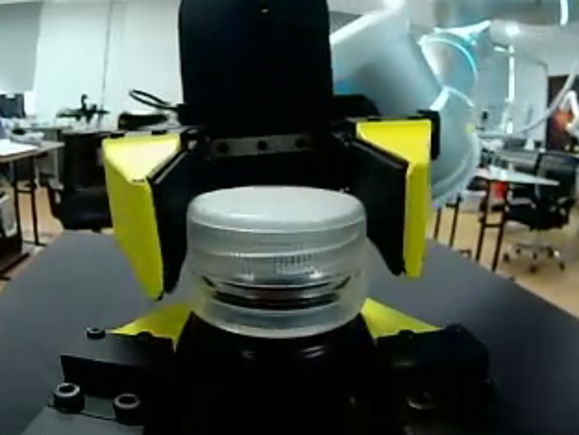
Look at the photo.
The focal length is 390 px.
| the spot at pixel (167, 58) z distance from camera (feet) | 11 |
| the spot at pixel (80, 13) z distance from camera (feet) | 10 |
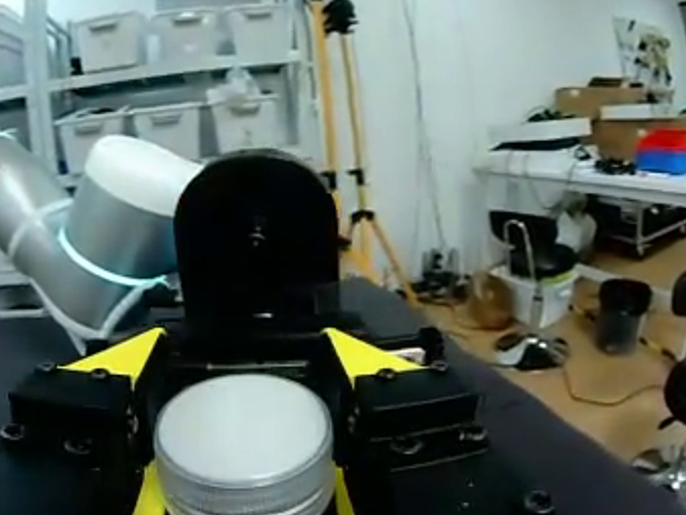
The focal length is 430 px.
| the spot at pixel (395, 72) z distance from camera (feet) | 7 |
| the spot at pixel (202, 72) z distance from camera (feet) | 6 |
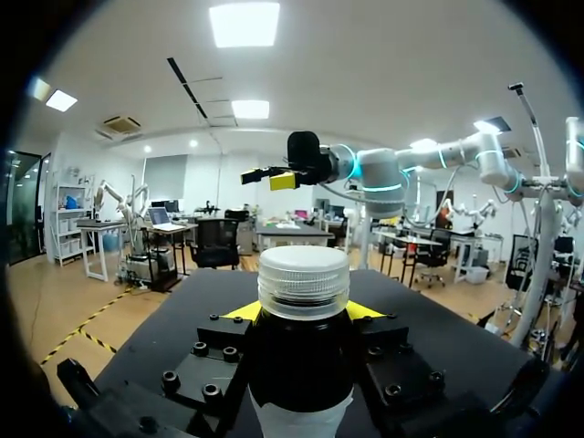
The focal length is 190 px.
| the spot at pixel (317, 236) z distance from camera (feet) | 5 |
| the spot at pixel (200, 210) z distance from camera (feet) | 10 |
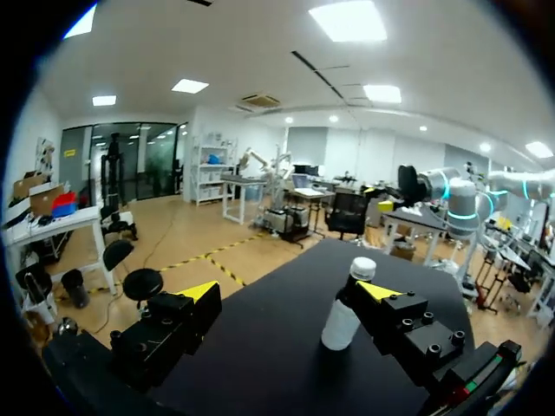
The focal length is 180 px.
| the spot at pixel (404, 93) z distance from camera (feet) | 5 |
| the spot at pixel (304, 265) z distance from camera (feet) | 2 |
